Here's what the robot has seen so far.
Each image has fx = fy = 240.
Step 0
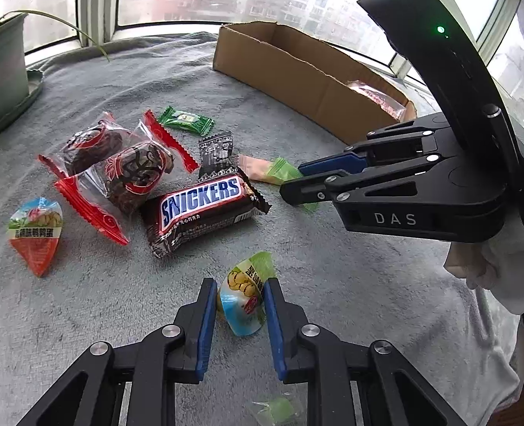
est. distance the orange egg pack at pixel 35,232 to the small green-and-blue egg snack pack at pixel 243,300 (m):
0.125
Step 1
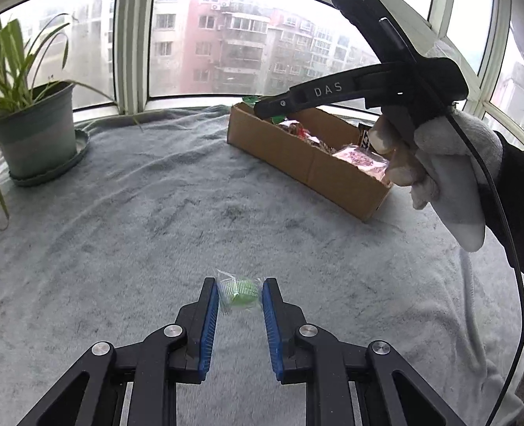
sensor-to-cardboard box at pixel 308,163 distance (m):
0.303
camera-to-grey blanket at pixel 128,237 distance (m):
0.205
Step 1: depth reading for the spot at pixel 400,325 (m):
0.194
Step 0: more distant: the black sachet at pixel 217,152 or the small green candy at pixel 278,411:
black sachet
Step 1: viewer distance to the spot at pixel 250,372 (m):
0.145
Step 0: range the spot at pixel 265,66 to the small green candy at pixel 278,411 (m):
0.299
